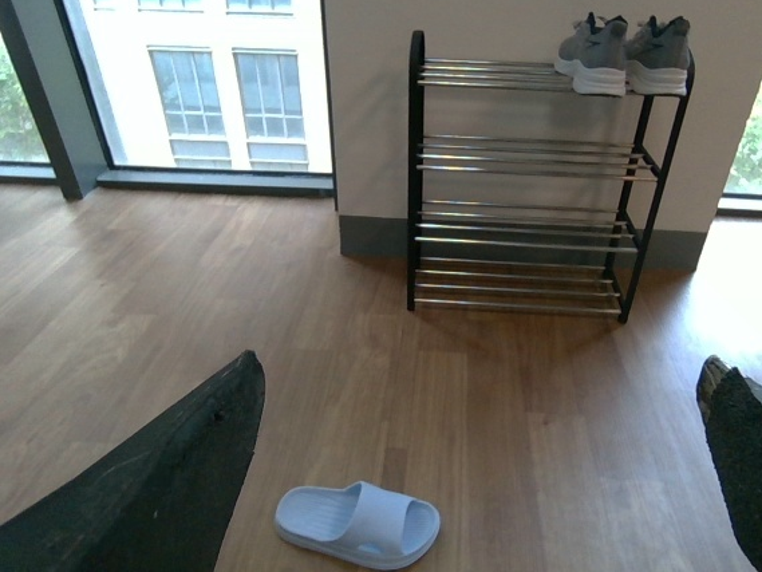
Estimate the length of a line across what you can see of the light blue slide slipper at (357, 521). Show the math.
True size ≈ 20.9 cm
Opposite edges: (282, 498), (430, 545)
Size in pixels = √((430 - 282)² + (545 - 498)²) = 155 px
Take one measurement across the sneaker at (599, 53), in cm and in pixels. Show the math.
True size ≈ 10.3 cm
Opposite edges: (559, 52), (623, 55)
Size in pixels = √((623 - 559)² + (55 - 52)²) = 64 px
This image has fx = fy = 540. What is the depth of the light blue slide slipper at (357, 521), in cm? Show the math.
Distance = focal length × true size / size in pixels = 540 × 20.9 / 155 = 72.8 cm
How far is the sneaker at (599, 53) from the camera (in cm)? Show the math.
Distance = focal length × true size / size in pixels = 540 × 10.3 / 64 = 86.9 cm
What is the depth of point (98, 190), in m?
1.619
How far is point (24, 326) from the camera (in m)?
1.065
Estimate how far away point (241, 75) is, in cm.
173.0
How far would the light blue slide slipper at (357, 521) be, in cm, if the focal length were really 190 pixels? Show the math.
Distance = focal length × true size / size in pixels = 190 × 20.9 / 155 = 25.6 cm
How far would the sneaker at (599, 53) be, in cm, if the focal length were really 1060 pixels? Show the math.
Distance = focal length × true size / size in pixels = 1060 × 10.3 / 64 = 170.6 cm
